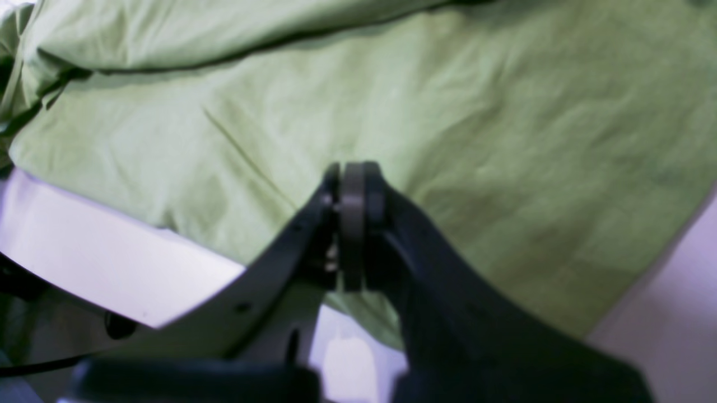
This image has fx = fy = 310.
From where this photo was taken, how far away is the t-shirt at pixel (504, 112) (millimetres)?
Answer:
Somewhere near 149 millimetres.
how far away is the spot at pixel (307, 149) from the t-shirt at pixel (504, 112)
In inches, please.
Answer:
Close to 4 inches.
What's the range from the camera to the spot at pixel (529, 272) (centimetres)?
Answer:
Maybe 14 centimetres.
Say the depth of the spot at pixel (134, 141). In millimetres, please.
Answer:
Depth: 236 millimetres.
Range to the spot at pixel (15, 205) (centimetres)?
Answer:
28 centimetres from the camera.
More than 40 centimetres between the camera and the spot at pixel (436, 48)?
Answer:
no
